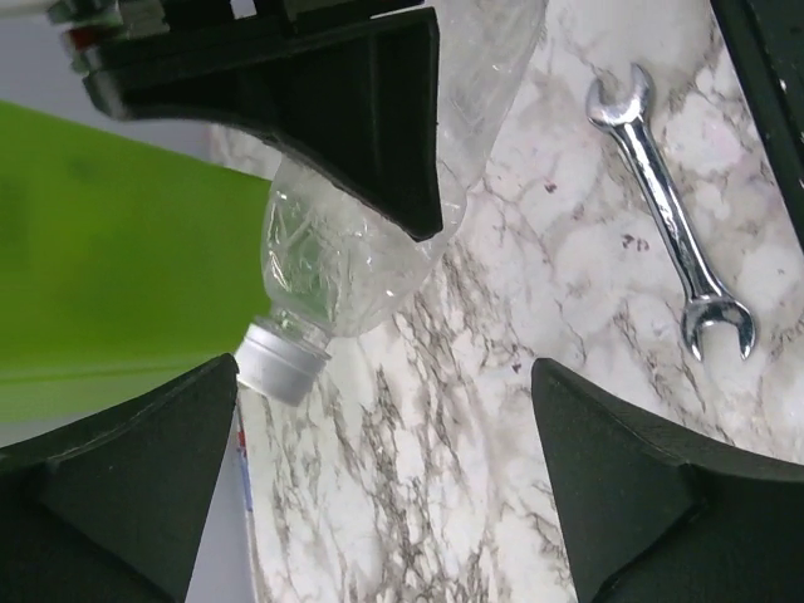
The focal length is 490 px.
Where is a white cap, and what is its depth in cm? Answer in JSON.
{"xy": [280, 369], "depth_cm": 17.4}
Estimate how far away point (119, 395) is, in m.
0.533
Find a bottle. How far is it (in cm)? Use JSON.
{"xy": [342, 266], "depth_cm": 18.6}
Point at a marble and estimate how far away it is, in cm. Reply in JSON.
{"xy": [400, 489], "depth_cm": 51.4}
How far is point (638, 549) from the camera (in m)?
0.083
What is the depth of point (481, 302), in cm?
44.9
